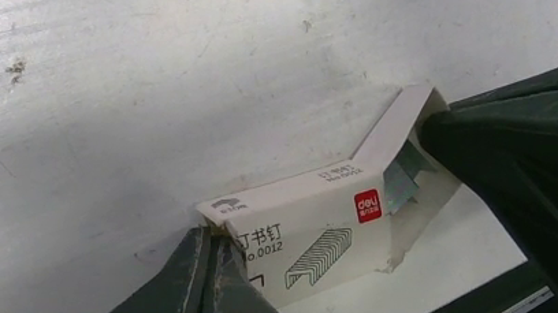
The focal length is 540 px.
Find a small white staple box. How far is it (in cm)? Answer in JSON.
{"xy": [319, 228], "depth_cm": 14.4}
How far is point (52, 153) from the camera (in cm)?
13.4
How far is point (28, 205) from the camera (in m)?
0.133
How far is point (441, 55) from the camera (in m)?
0.179
